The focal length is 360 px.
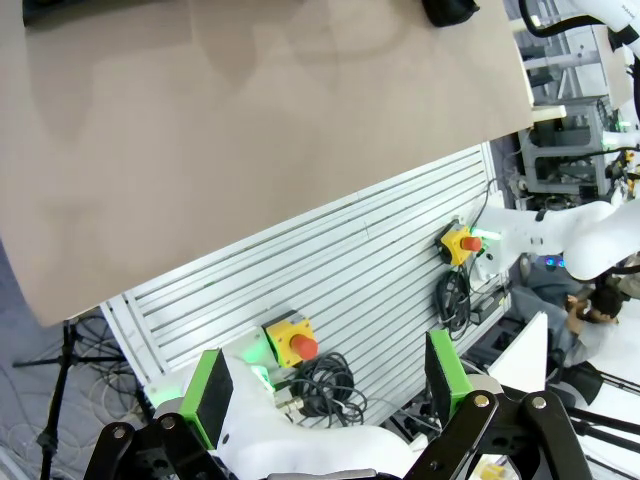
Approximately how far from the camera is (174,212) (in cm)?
42.1

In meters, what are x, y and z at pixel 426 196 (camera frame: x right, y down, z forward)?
(0.250, -0.120, 0.856)

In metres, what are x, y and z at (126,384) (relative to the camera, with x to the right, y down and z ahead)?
(-0.747, 0.525, 1.167)

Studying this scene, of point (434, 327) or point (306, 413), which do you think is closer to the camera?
point (306, 413)

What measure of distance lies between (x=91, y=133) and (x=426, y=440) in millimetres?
951

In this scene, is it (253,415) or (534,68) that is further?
(534,68)

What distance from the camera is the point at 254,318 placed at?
64.7cm

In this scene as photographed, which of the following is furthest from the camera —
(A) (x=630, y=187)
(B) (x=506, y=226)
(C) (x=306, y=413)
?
(A) (x=630, y=187)

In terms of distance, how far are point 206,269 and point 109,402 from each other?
999mm

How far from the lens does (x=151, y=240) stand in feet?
1.34

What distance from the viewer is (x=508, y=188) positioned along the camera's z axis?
2.42 meters

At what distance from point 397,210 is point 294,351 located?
39.5 centimetres

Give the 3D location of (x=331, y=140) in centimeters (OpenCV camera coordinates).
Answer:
(1.2, -15.9, 53.3)

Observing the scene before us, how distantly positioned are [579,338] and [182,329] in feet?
8.40

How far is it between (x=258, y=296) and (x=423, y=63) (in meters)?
0.54

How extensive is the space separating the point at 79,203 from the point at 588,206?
3.199ft

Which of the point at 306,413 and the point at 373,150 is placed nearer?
the point at 373,150

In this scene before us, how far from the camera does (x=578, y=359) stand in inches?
79.73

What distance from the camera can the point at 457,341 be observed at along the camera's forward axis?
976 mm

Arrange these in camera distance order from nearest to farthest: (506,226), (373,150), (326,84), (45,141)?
(45,141) < (326,84) < (373,150) < (506,226)

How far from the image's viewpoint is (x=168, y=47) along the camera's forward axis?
1.262 feet

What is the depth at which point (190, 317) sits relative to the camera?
58.1 centimetres

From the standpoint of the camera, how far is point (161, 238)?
0.41 metres
